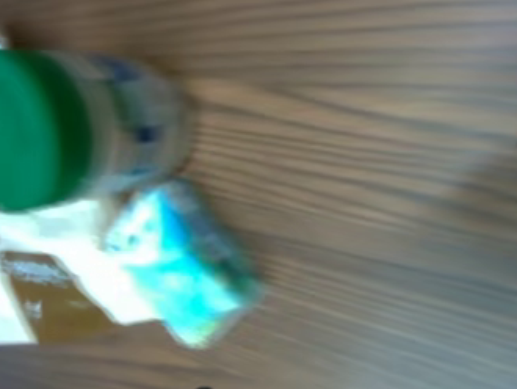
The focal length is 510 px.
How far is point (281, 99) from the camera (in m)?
0.234
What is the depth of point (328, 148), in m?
0.230
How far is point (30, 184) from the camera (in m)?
0.199
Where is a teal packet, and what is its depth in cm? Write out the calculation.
Position in the image: (174, 248)
Edges: (133, 198), (232, 324)
Apparent size = √((232 − 133)² + (324 − 198)²) = 160 px
Real size ≈ 8.1 cm
Depth = focal length × real size / apparent size = 510 × 8.1 / 160 = 25.8 cm
